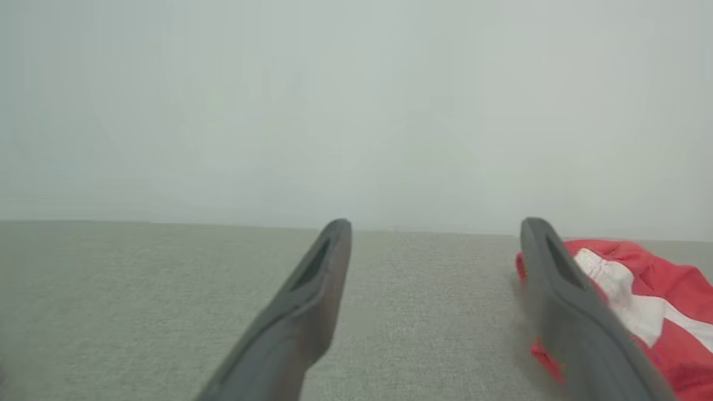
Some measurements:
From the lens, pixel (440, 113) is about 23 in away.
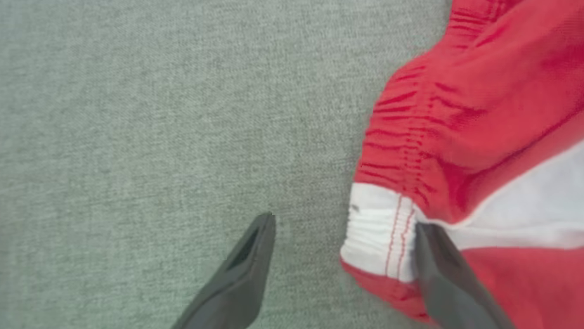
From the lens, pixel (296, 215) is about 4 in away.
